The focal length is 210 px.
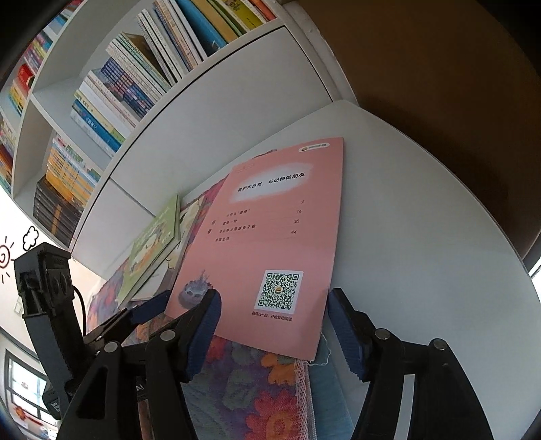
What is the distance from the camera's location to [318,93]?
284 millimetres

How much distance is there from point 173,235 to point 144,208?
241 mm

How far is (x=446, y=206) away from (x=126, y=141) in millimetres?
502

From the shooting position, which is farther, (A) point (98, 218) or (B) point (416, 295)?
(A) point (98, 218)

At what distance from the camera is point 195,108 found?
0.957ft

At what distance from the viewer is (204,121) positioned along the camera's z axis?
312 millimetres

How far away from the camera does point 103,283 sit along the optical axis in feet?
1.778

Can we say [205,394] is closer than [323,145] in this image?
Yes

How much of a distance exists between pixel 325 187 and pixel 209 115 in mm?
259

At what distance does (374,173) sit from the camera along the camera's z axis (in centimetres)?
17.2

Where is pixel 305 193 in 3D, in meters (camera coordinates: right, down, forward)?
(0.032, -0.045, 0.196)

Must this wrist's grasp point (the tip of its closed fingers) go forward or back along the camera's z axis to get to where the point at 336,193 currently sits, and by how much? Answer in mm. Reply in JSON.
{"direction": "forward", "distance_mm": 47}

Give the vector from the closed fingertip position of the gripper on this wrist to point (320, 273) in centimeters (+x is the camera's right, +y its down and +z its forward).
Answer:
(3.2, -1.3, 1.2)

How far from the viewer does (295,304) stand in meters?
0.136

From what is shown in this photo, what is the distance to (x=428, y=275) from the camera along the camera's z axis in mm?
103

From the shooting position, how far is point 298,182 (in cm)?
21.0

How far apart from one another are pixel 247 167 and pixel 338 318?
0.255 metres

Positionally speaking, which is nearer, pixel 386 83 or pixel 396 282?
pixel 396 282

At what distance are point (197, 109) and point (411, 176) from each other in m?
0.337

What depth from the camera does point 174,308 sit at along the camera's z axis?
19.4cm

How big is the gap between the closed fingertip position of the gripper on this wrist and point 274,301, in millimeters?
17

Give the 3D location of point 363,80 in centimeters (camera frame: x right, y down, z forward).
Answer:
(12.8, -22.2, 20.5)

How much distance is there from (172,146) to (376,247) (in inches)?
15.04

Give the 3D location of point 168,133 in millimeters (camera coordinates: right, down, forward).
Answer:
(-194, -198, 316)

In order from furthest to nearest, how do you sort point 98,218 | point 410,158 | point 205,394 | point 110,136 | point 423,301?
point 98,218, point 110,136, point 410,158, point 205,394, point 423,301

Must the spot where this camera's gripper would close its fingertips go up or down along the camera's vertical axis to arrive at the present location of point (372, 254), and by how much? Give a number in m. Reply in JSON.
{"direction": "up", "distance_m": 0.026}

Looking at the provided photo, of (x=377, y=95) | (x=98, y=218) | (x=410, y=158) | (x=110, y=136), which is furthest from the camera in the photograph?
(x=98, y=218)
